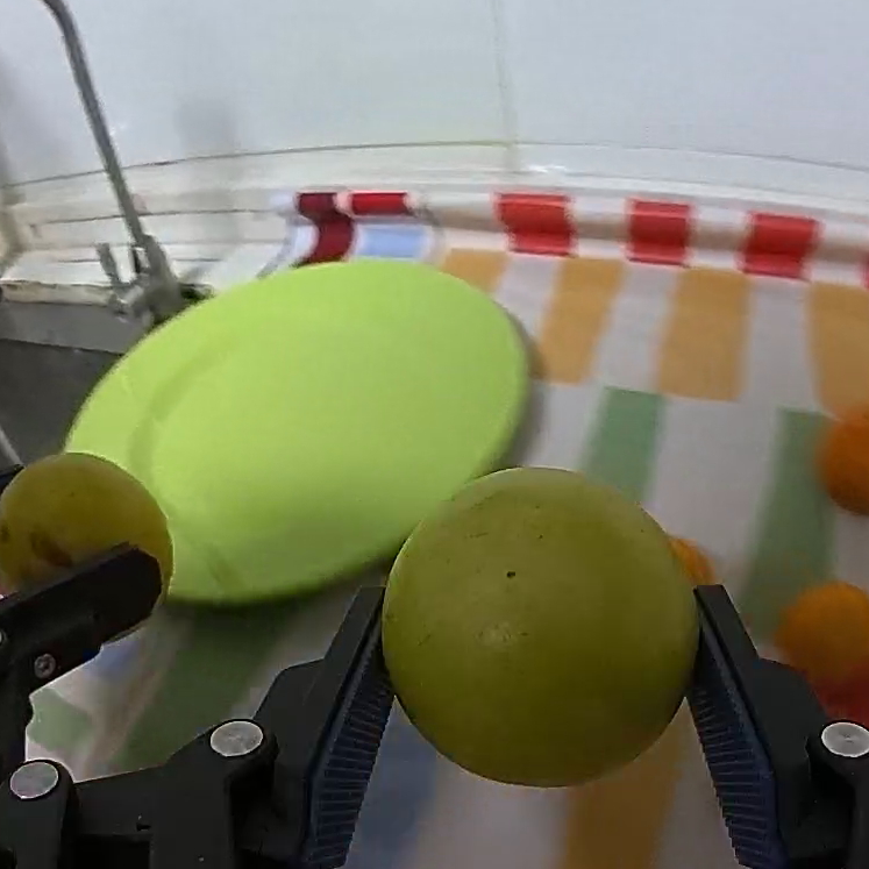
- Give me the width of the rough tan-yellow round fruit at pixel x=539, y=613, please. I need it in centimeters.
- 4.4 cm
- What distance separates the rough tan-yellow round fruit at pixel x=539, y=613 from the camera? I need it in centimeters.
- 8.8 cm
